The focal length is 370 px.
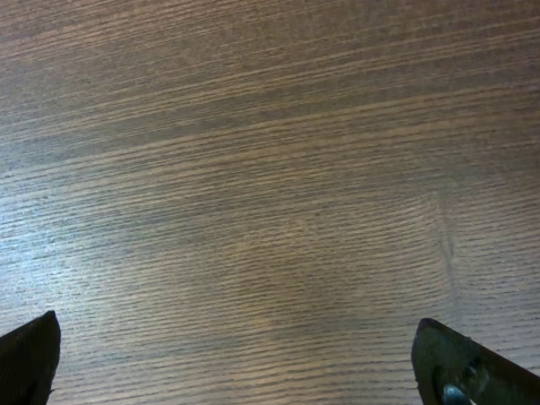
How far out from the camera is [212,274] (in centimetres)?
16.8

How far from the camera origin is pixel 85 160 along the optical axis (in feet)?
0.562

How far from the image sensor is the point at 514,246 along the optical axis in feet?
0.555

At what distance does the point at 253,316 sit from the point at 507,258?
0.114 meters

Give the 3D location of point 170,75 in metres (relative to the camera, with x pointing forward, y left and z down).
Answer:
(0.174, 0.049, -0.062)

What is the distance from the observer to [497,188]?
0.171 meters

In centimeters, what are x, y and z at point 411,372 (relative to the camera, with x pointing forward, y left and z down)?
(16.5, -6.1, 7.4)

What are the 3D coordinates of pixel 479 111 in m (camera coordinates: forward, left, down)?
(0.173, -0.093, -0.041)

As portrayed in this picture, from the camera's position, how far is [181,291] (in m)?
0.167

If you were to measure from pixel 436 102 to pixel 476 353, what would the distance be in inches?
5.01

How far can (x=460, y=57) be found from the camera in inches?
6.88

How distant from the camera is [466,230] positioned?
0.556 ft

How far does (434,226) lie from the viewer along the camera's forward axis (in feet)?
0.556

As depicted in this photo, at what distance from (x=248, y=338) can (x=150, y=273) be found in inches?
2.15

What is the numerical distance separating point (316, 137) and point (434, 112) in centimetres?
5.4

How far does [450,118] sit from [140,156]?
0.471ft

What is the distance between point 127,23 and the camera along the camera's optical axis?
176 millimetres

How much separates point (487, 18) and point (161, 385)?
0.738 ft
